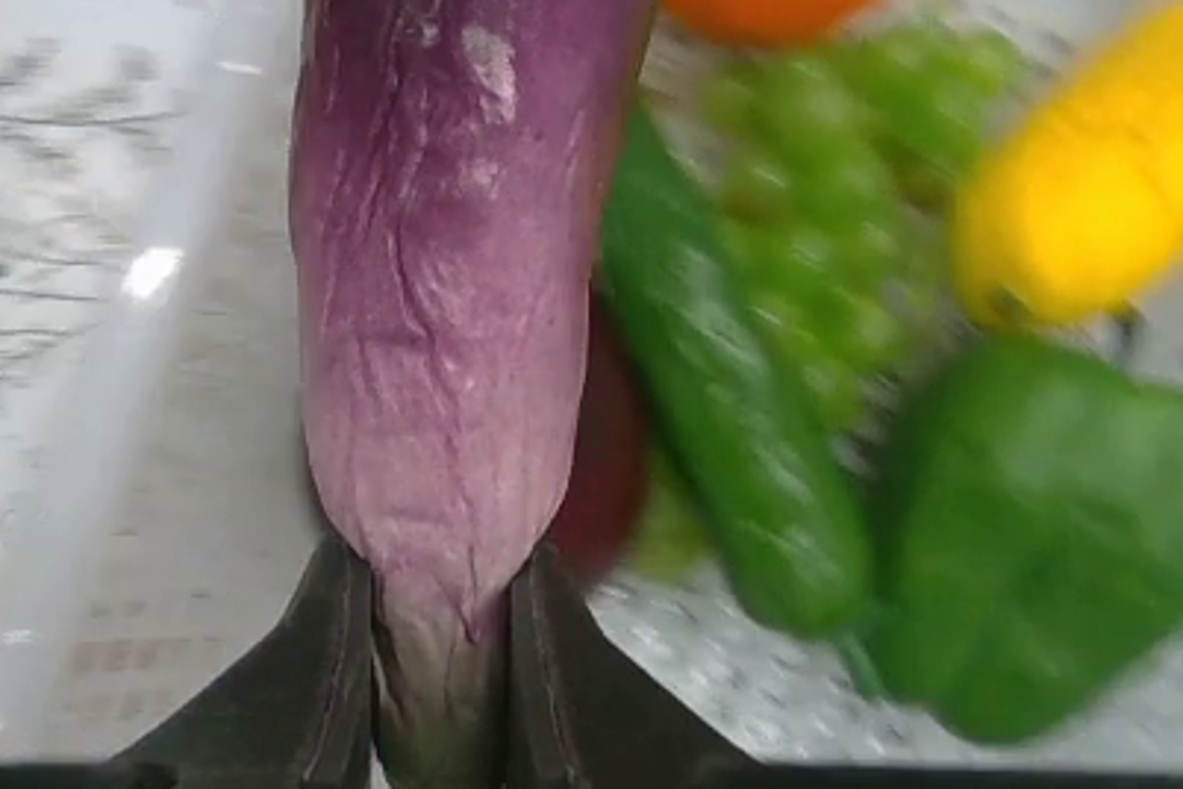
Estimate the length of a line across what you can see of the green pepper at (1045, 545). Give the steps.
Actual size ≈ 9.0 cm
Endpoints: (971, 736), (1115, 366)
Size in the image = √((1115 - 971)² + (736 - 366)²) = 397 px
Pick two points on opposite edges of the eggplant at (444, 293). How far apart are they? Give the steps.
Actual size ≈ 3.2 cm
Endpoints: (297, 268), (587, 319)
Size in the image = √((587 - 297)² + (319 - 268)²) = 294 px
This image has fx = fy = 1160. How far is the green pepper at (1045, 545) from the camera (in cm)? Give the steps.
Depth = focal length × actual size / size in the image = 1160 × 9.0 / 397 = 26.3 cm
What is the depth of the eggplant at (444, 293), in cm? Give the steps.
Depth = focal length × actual size / size in the image = 1160 × 3.2 / 294 = 12.6 cm
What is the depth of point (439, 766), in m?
0.126
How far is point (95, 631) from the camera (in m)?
0.281
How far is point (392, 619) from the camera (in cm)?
12.5
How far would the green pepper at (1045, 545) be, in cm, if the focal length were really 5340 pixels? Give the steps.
Depth = focal length × actual size / size in the image = 5340 × 9.0 / 397 = 121.1 cm
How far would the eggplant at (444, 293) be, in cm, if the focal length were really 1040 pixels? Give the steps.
Depth = focal length × actual size / size in the image = 1040 × 3.2 / 294 = 11.3 cm
